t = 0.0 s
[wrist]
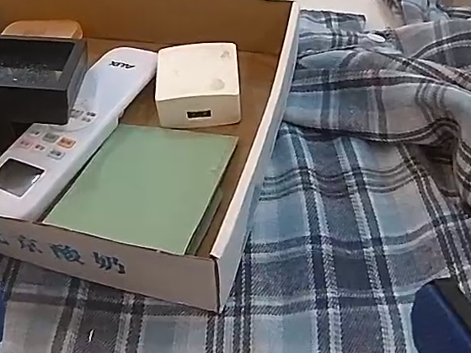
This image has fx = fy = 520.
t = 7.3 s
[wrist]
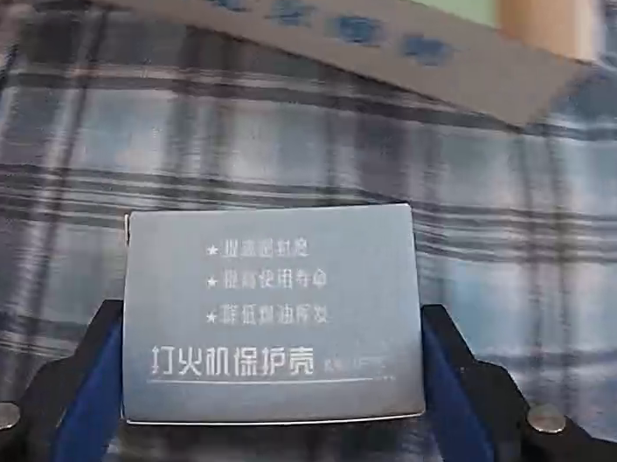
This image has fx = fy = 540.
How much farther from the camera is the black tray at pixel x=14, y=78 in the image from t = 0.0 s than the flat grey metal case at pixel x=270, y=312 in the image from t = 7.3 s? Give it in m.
0.149 m
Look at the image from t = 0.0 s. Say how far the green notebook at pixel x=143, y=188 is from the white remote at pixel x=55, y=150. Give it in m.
roughly 0.049 m
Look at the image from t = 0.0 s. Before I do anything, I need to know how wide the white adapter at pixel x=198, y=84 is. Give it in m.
roughly 0.045 m
